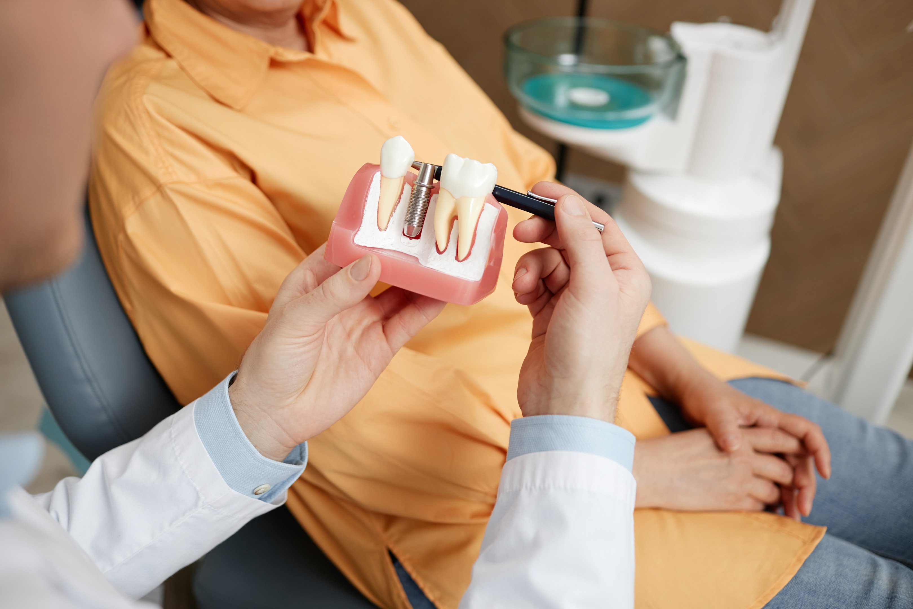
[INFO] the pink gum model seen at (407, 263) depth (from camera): 0.56m
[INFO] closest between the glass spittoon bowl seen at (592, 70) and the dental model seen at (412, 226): the dental model
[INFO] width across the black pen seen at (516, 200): 0.01m
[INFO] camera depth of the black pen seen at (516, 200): 0.57m
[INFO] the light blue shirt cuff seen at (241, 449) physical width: 0.09m
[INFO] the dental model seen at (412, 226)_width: 0.12m
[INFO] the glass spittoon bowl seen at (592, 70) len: 0.25m
